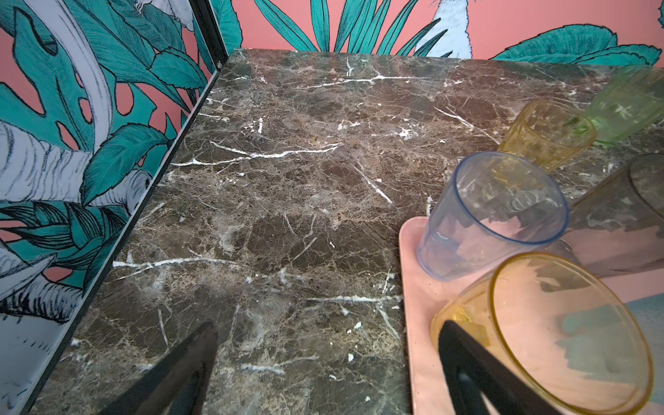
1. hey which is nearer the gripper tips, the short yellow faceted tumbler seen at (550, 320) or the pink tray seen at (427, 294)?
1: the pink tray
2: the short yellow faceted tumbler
2
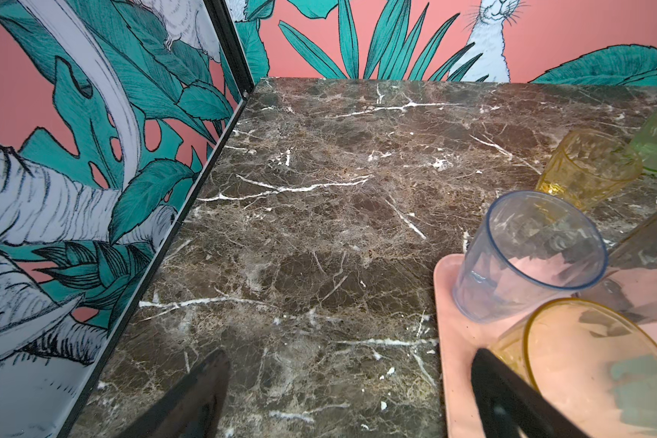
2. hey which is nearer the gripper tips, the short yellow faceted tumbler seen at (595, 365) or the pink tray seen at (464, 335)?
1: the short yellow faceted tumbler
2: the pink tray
1
